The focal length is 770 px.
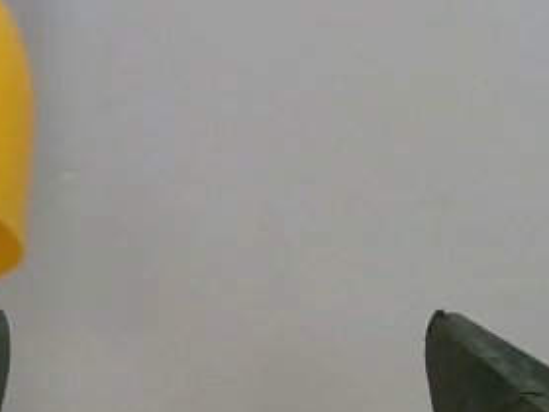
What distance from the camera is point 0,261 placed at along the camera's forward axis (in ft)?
0.700

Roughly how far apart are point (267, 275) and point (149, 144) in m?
0.129

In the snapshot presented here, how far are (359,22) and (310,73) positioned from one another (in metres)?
0.044

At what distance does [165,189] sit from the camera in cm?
55.0

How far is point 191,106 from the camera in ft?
1.746

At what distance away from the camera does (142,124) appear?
1.813ft

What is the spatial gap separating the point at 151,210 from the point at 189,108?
0.266 feet

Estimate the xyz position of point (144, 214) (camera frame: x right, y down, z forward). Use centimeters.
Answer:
(-9.6, 0.7, 56.1)

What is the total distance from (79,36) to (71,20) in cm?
1.4

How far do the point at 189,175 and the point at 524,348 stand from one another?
0.246m

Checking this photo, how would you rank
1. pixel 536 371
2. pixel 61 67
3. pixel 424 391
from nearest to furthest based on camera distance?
1. pixel 536 371
2. pixel 424 391
3. pixel 61 67

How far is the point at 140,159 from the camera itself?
0.557m

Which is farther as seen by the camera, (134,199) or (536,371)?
(134,199)

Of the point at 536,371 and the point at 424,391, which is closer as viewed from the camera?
the point at 536,371

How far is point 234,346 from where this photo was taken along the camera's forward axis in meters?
0.537

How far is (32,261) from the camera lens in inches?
24.36

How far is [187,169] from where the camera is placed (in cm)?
53.9

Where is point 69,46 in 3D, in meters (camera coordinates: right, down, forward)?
(-0.155, -0.120, 0.574)

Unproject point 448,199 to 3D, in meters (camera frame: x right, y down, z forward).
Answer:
(0.101, -0.004, 0.456)

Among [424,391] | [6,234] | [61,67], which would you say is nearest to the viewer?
[6,234]

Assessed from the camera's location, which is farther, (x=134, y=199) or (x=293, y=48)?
(x=134, y=199)

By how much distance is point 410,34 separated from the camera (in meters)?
0.454

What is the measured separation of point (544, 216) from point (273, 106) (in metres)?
0.180
